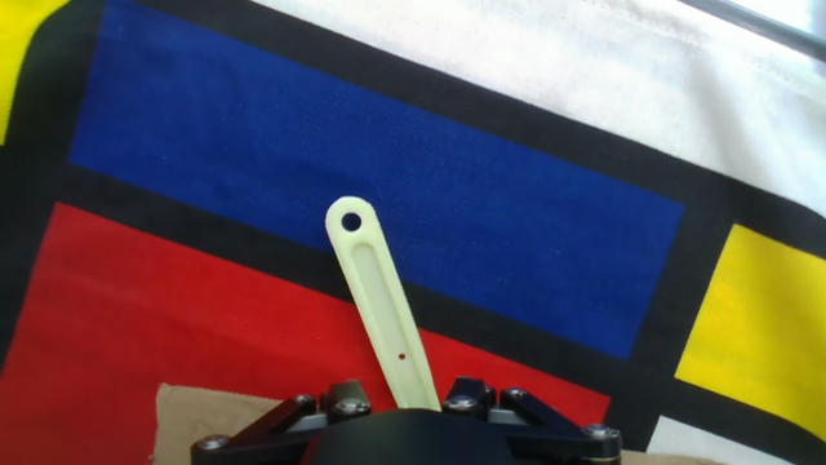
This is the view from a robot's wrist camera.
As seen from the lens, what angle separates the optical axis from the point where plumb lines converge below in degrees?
4
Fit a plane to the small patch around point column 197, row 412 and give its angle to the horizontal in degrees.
3
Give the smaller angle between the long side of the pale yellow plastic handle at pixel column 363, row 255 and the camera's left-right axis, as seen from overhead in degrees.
69
